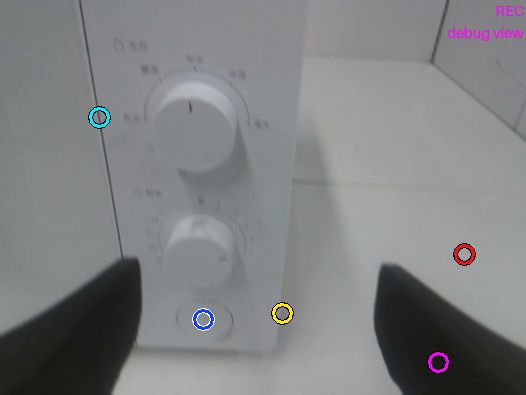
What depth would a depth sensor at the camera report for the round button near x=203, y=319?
The distance between the lens and the round button near x=203, y=319 is 26 cm.

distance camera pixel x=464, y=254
The estimated depth of pixel x=464, y=254 from the camera is 40 cm.

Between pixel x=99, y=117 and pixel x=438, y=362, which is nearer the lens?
Looking at pixel x=438, y=362 and pixel x=99, y=117, what sits nearer the lens is pixel x=438, y=362.

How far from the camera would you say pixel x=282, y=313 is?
Pixel x=282, y=313 is at a depth of 33 cm.

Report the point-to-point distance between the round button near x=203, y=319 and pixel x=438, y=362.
A straight line from the round button near x=203, y=319 to pixel x=438, y=362 would be 20 cm long.

